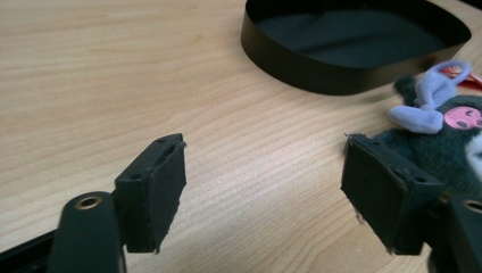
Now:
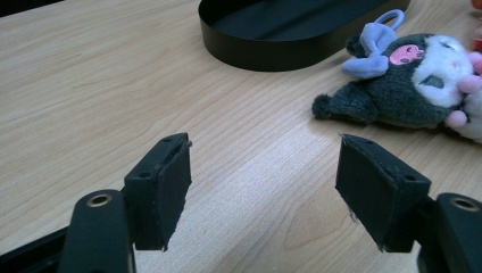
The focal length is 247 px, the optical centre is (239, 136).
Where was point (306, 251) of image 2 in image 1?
out of view
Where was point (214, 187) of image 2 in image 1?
[228, 206]
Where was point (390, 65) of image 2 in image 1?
[444, 125]
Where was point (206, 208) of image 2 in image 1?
[216, 230]
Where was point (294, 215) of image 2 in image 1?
[312, 262]
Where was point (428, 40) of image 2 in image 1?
out of view
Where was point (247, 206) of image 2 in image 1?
[261, 238]
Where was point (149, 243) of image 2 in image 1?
on the gripper
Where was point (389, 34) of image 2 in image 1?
[449, 89]
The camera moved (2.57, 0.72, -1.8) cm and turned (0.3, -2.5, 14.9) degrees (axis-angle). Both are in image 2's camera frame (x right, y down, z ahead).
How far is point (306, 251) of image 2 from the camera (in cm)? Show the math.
Match in image 1: out of view, so can't triangulate
Depth by eye ≈ 12.5 cm
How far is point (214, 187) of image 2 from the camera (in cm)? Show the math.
Match in image 1: (228, 206)
Lens distortion: small
Corrected for the turn = (228, 206) rotated by (-0.3, 2.5, -14.9) degrees = (257, 207)
Shift in x = 257 - 214 = 43 px
Pixels from centre = 257 - 239 = 18 px
Depth = (focal length * move right - pixels from centre * move ahead) / shift = (247 * 2.57 - 18 * (-1.8)) / 43 = (634.79 - (-32.4)) / 43 = 667.19 / 43 = 15.5 cm
